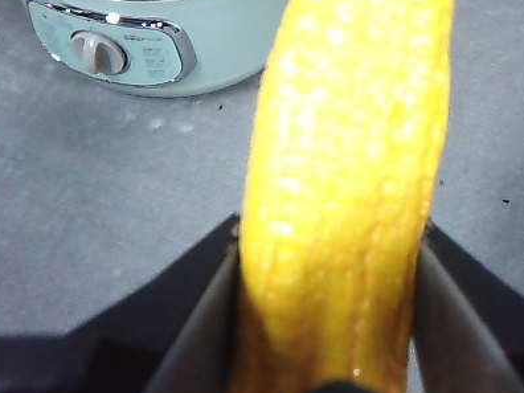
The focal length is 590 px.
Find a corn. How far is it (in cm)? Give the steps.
Position in the image: (352, 107)
Edge pixels: (251, 152), (433, 181)
Apparent span = √((433 - 251)² + (181 - 152)²) = 184 px
Physical span ≈ 3.2 cm
Depth = focal length × physical span / apparent span = 590 × 3.2 / 184 = 10.3 cm
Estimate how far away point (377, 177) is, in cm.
10.1
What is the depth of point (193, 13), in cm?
41.0
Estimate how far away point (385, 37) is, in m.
0.10
